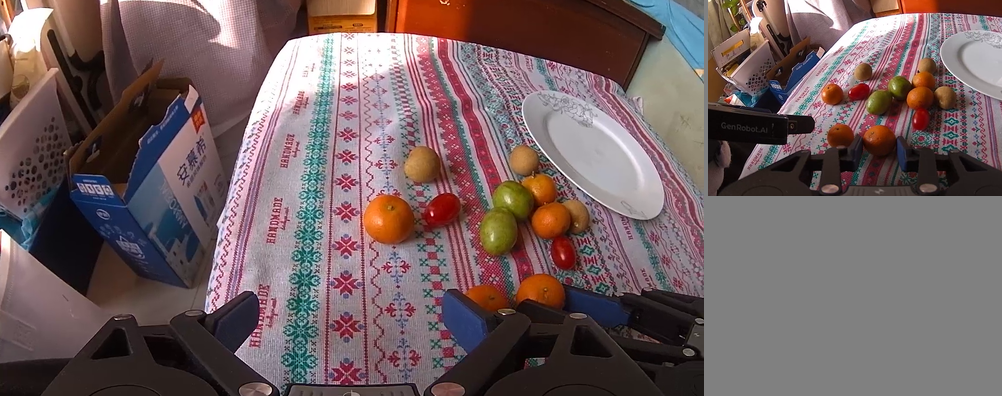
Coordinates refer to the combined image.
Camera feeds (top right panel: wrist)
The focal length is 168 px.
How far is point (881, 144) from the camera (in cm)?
14.2
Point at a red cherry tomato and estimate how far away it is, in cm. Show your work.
Pixel: (858, 91)
Endpoints: (848, 92), (870, 90)
Apparent size = √((870 − 848)² + (92 − 90)²) = 22 px
Actual size ≈ 3.1 cm
Depth = focal length × actual size ÷ apparent size = 168 × 3.1 ÷ 22 = 23.7 cm
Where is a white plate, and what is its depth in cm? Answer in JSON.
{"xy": [993, 66], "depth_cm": 21.5}
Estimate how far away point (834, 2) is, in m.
0.52
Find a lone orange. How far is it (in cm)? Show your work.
Pixel: (832, 94)
Endpoints: (824, 86), (839, 102)
Apparent size = √((839 − 824)² + (102 − 86)²) = 22 px
Actual size ≈ 3.3 cm
Depth = focal length × actual size ÷ apparent size = 168 × 3.3 ÷ 22 = 25.2 cm
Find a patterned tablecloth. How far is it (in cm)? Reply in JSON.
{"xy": [982, 129], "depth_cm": 15.7}
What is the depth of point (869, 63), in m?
0.30
